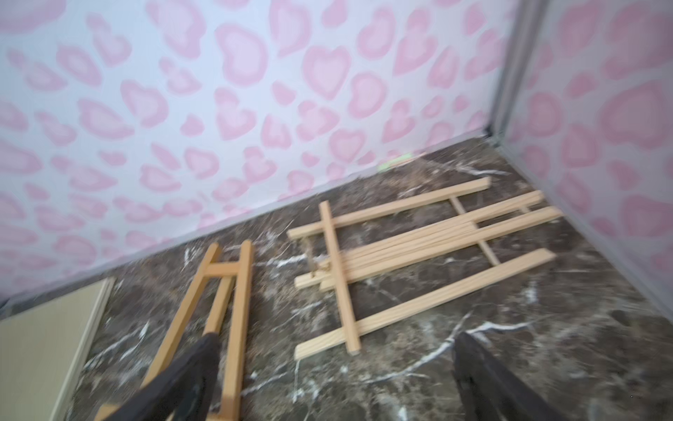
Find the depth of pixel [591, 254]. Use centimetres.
Its depth is about 29.9 centimetres.

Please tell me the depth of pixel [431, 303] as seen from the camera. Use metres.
It's roughly 0.300 metres from the lens.

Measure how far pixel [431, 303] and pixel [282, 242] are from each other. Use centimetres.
Looks like 26.4 centimetres.

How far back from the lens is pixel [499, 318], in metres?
0.285 metres or so.

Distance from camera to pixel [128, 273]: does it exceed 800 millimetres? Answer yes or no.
No.

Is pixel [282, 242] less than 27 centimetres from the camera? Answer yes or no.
No.

